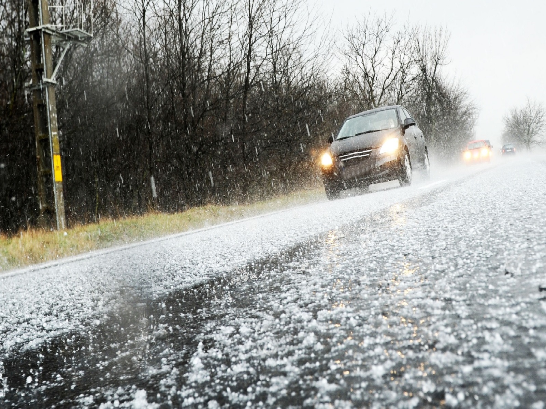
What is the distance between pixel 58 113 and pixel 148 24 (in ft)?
15.8

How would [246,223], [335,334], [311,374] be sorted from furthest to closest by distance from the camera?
[246,223], [335,334], [311,374]

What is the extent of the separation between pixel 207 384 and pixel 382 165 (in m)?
8.92

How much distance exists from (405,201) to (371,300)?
4602 mm

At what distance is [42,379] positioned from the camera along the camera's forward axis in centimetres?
177

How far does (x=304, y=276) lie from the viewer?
2802 mm

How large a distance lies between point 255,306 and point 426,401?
1250 mm

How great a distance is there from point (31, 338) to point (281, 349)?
1.44 meters

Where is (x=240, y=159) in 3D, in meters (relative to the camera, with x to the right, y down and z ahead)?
(-1.24, -1.72, 18.08)

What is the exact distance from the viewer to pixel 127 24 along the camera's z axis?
17.7 meters

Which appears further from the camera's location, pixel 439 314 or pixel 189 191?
pixel 189 191

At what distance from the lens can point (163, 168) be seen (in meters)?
18.7

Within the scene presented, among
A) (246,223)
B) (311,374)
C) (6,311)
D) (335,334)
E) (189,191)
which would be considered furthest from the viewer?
(189,191)

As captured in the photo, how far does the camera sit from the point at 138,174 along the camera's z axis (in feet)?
65.7

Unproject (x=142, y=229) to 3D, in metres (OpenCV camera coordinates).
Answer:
(-2.30, 0.44, 8.39)

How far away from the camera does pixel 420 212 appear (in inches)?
199

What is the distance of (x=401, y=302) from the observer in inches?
77.8

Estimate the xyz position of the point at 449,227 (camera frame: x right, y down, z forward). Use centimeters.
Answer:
(141, 18, 379)

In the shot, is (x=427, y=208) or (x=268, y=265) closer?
(x=268, y=265)

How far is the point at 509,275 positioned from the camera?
2.15m

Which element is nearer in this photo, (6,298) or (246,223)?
(6,298)

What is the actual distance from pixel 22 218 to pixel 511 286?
723 inches

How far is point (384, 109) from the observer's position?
11.2 meters
